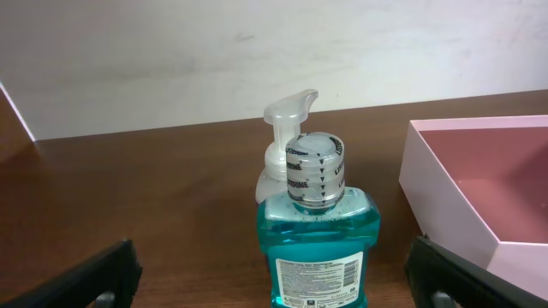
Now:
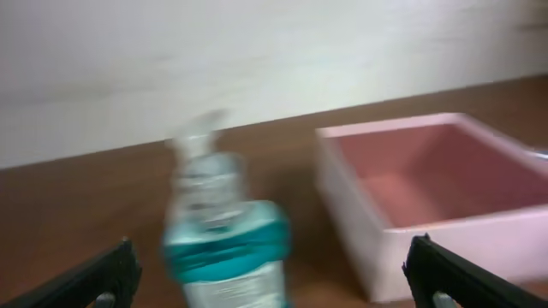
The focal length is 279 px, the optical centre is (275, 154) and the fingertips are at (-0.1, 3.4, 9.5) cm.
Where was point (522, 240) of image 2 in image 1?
out of view
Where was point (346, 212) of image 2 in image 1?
[440, 214]
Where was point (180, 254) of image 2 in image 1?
[274, 228]
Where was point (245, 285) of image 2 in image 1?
[331, 270]
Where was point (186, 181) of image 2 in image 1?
[292, 157]
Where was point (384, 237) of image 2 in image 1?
[495, 248]
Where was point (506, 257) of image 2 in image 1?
out of view
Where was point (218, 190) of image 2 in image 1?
[323, 171]
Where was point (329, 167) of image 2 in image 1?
[424, 163]
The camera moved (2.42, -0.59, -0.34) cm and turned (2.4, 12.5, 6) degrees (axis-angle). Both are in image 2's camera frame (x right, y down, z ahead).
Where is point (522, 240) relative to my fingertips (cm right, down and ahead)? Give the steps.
In image 1: out of view, so can't triangulate
Depth by eye ≈ 23.6 cm
Right of the camera ≈ 21.2 cm
Down from the camera ≈ 7.4 cm
Offset = (right, down, depth) - fingertips = (21.2, 7.4, 23.6) - (-0.1, 3.4, 9.5) = (21.3, 4.0, 14.1) cm
Between the fingers? no
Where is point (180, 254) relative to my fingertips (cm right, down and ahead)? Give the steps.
In image 1: (274, 228)
Lens distortion: small
With the camera's turn undone = (274, 228) rotated by (-2.4, -12.5, -6) degrees = (221, 245)
Disparity in x = 221 - 180 = 41 px
Pixels from centre = 221 - 275 = -54 px
Depth = (focal length * move right - pixels from centre * move ahead) / disparity = (279 * 2.42 - (-54) * (-0.34)) / 41 = (675.18 - 18.36) / 41 = 656.82 / 41 = 16.0 cm
Right of the camera = (x - centre x) * depth / focal length = (180 - 275) * 16.0 / 279 = -5.4 cm
Down from the camera = (y - centre y) * depth / focal length = (254 - 154) * 16.0 / 279 = 5.7 cm
Offset = (right, down, depth) - fingertips = (-5.4, 5.7, 16.0) - (-0.1, 3.4, 9.5) = (-5.3, 2.3, 6.5) cm
Between the fingers? no
